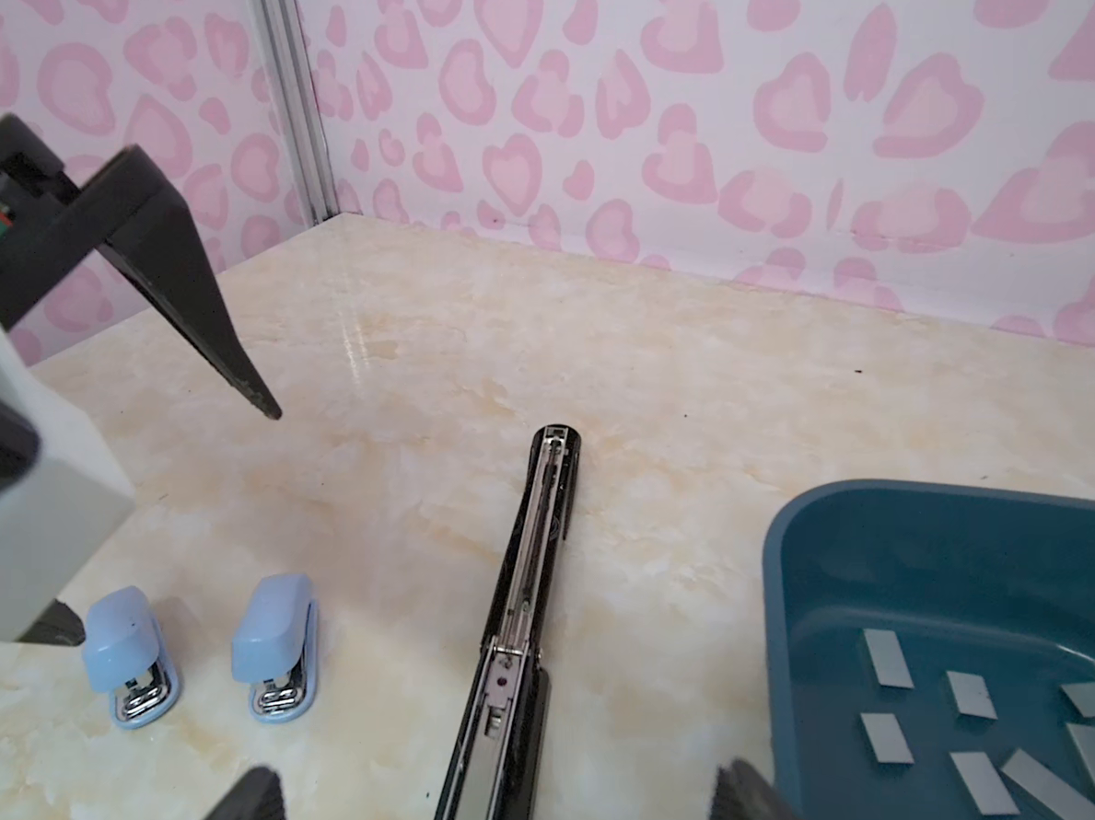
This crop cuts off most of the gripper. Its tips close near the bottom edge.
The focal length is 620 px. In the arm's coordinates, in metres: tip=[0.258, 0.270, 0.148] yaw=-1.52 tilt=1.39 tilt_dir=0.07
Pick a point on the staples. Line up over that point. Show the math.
Staples: at (983, 785)
Going straight down, the gripper lands: below the image
Offset right in the image ≈ 0.158 m
Offset up in the image ≈ 0.058 m
Image right, in the arm's axes = (cos(yaw), sin(yaw)) = (cos(-1.52), sin(-1.52)) = (0.051, -0.999)
Image up, in the arm's axes = (-sin(yaw), cos(yaw)) = (0.999, 0.051)
Move = offset right × image right + offset up × image up = 0.158 × (0.051, -0.999) + 0.058 × (0.999, 0.051) = (0.066, -0.155) m
Target = tip + move = (0.258, 0.270) + (0.066, -0.155) = (0.324, 0.115) m
Distance to move = √(0.066² + (-0.155)²) = 0.168 m
Lined up already (within 0.02 m)? 0.168 ≥ 0.02, so no
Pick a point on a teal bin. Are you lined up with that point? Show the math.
Teal bin: at (857, 580)
Going straight down, the gripper lands: below the image
Offset right in the image ≈ 0.146 m
Offset up in the image ≈ 0.132 m
Image right, in the arm's axes = (cos(yaw), sin(yaw)) = (cos(-1.52), sin(-1.52)) = (0.051, -0.999)
Image up, in the arm's axes = (-sin(yaw), cos(yaw)) = (0.999, 0.051)
Move = offset right × image right + offset up × image up = 0.146 × (0.051, -0.999) + 0.132 × (0.999, 0.051) = (0.139, -0.139) m
Target = tip + move = (0.258, 0.270) + (0.139, -0.139) = (0.397, 0.131) m
Distance to move = √(0.139² + (-0.139)²) = 0.197 m
Lined up (within 0.02 m)? 0.197 ≥ 0.02, so no
